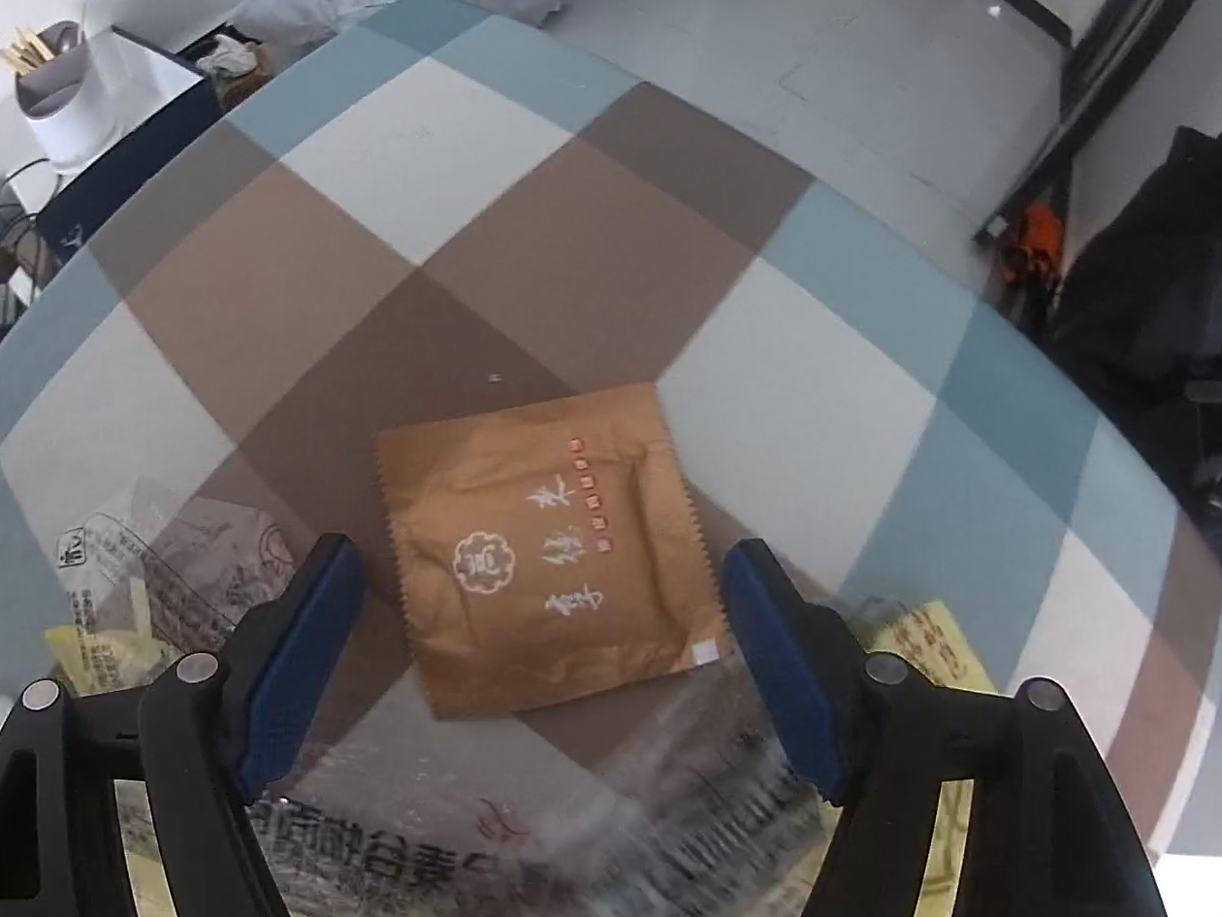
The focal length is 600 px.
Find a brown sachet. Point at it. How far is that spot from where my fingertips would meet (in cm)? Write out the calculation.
Where the fingertips would meet: at (553, 552), depth ≈ 12.9 cm
Brown sachet: at (548, 553), depth ≈ 11.9 cm
Ahead = object depth − fingertip depth = 11.9 − 12.9 = -1.0 cm
Right of the fingertips ≈ -0.1 cm
Down from the fingertips ≈ -0.3 cm
Distance = √(ahead² + right² + down²) = √((-1.0)² + (-0.1)² + (-0.3)²) = 1.0 cm
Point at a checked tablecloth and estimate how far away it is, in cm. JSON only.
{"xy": [436, 180], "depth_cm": 15.5}
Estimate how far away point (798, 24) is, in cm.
91.0
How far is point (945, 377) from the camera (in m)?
0.139
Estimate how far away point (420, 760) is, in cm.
10.2
